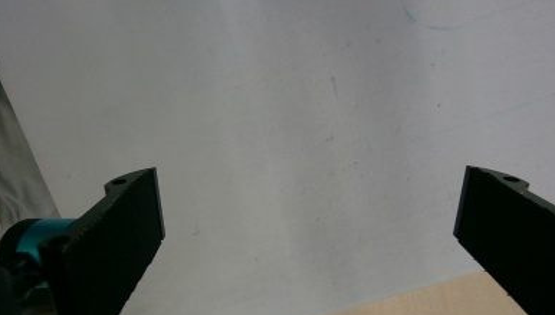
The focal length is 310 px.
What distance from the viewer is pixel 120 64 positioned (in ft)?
0.753

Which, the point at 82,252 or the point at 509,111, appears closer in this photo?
the point at 82,252

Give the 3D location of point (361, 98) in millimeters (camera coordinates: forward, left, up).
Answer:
(235, -63, 44)

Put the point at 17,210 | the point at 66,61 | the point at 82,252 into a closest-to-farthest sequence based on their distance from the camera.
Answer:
the point at 82,252 → the point at 66,61 → the point at 17,210

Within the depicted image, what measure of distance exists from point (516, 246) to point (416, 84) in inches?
7.11

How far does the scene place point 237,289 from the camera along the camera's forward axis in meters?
0.255

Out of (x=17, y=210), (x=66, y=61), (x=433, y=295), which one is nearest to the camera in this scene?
(x=66, y=61)

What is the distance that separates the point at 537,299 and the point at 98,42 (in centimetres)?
27.3

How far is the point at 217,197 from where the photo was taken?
0.245 metres

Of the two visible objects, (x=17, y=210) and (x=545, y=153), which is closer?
(x=545, y=153)

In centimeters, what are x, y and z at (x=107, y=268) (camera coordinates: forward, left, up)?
(7.0, 3.9, -2.5)

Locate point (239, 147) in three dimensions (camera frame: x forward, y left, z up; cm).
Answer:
(23.9, 2.9, 0.8)

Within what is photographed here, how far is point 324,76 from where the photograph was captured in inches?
9.16

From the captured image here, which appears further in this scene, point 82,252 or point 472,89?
point 472,89

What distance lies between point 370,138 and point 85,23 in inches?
8.94

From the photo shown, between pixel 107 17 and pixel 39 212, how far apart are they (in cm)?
27.3

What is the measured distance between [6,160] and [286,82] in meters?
0.340

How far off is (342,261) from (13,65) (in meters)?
0.293

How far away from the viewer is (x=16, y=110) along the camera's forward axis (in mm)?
233

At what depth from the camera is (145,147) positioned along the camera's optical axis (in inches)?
9.39

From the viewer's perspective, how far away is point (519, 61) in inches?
9.18

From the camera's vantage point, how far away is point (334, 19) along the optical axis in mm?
227

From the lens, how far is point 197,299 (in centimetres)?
25.6
